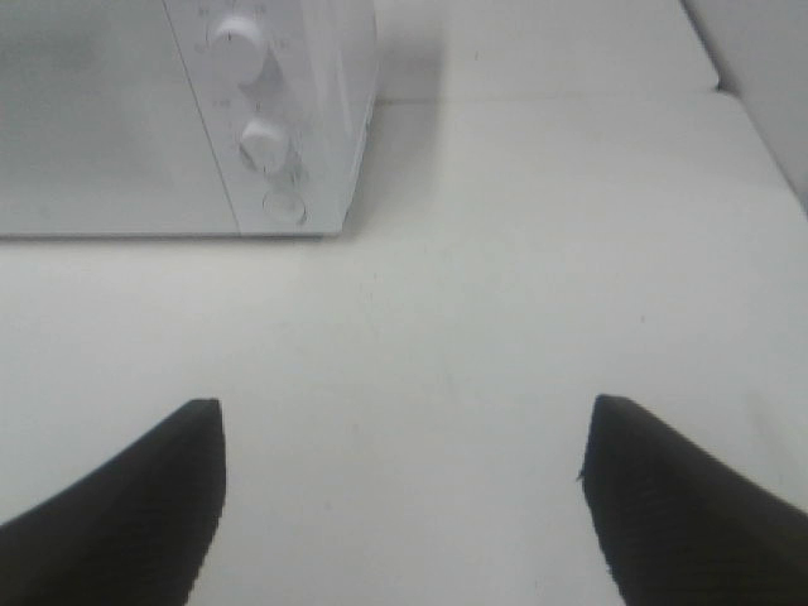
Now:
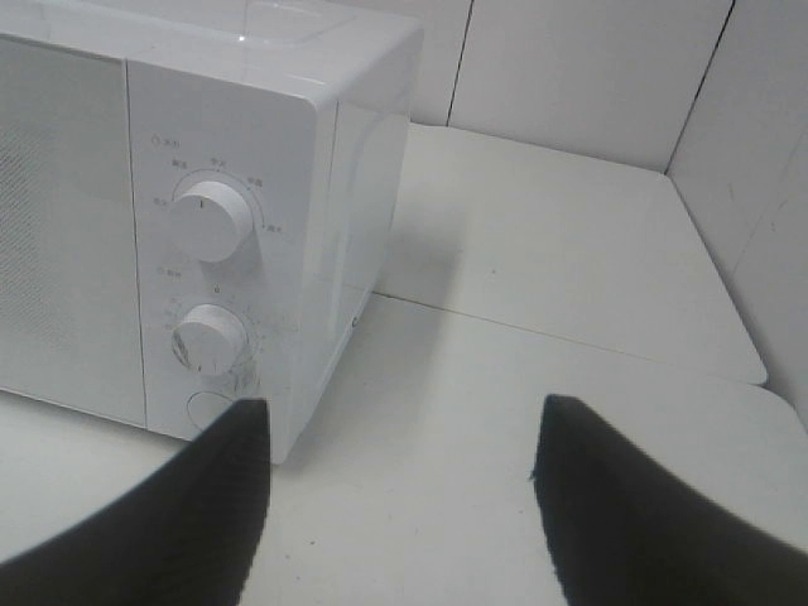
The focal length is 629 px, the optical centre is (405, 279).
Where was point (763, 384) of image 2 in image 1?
[715, 87]
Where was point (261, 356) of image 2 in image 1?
[304, 150]
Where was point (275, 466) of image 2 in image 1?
[334, 238]
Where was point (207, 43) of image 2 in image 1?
out of view
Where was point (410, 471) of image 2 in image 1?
[436, 218]
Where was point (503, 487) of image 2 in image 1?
[508, 212]
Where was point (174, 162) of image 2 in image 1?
[200, 13]
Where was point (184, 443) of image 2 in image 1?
[269, 238]
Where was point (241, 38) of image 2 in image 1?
out of view
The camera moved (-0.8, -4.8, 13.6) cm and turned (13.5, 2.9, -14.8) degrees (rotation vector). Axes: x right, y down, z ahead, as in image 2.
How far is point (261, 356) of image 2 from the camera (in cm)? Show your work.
In image 1: (304, 150)
Lens distortion: small
Corrected for the turn = (304, 150) rotated by (-13.5, -2.9, 14.8) degrees = (291, 273)
Shift in y = 273 − 356 = -83 px
Pixels from centre = 273 − 279 = -6 px
Depth = (focal length × move down − pixels from centre × move ahead) / shift = (629 × (-4.8) − (-6) × 13.6) / (-83) = (-3019.2 − (-81.6)) / (-83) = -2937.6 / (-83) = 35.4 cm
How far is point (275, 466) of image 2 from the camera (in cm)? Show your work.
In image 1: (334, 238)
Lens distortion: small
Corrected for the turn = (334, 238) rotated by (-13.5, -2.9, 14.8) degrees = (295, 364)
Shift in y = 364 − 466 = -102 px
Pixels from centre = 364 − 279 = 85 px
Depth = (focal length × move down − pixels from centre × move ahead) / shift = (629 × (-4.8) − 85 × 13.6) / (-102) = (-3019.2 − 1156) / (-102) = -4175.2 / (-102) = 40.9 cm
